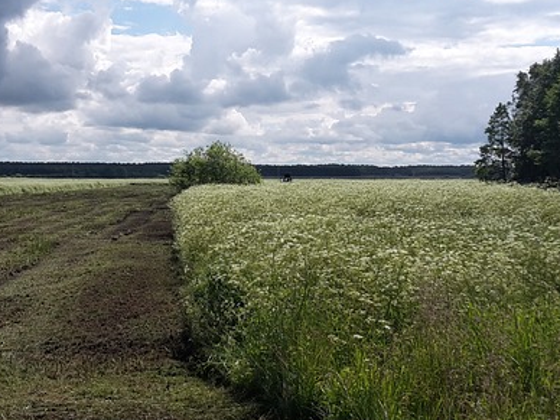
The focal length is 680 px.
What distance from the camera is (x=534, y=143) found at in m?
78.3

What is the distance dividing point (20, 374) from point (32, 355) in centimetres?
93

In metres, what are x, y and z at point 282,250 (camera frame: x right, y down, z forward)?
(0.02, 0.64, 10.87)

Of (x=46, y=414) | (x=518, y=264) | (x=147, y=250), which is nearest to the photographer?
(x=46, y=414)

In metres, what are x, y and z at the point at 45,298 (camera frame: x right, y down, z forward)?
(-5.12, 1.93, 14.43)

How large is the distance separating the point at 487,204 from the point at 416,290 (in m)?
17.1

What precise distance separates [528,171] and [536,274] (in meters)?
73.6

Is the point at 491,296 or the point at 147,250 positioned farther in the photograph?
the point at 147,250

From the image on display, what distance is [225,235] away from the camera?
15.2 meters

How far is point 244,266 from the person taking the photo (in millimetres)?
10326

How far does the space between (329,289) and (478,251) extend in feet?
11.2

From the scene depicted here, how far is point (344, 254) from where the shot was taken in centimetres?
1009

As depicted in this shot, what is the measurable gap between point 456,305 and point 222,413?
289cm

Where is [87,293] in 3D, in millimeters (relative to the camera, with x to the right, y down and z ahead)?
(-4295, 1872, 14811)

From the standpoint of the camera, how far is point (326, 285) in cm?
863

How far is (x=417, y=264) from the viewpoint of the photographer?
897 centimetres

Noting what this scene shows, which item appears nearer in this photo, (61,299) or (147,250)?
(61,299)

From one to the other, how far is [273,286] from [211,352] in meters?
1.30

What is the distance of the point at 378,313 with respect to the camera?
7.94 meters

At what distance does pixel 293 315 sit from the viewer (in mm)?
8046

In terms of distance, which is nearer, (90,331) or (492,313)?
(492,313)

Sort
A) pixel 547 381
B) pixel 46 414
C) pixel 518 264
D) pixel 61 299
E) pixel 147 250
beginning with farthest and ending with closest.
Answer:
pixel 147 250 > pixel 61 299 > pixel 518 264 > pixel 46 414 > pixel 547 381

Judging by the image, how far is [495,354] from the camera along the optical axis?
595 centimetres
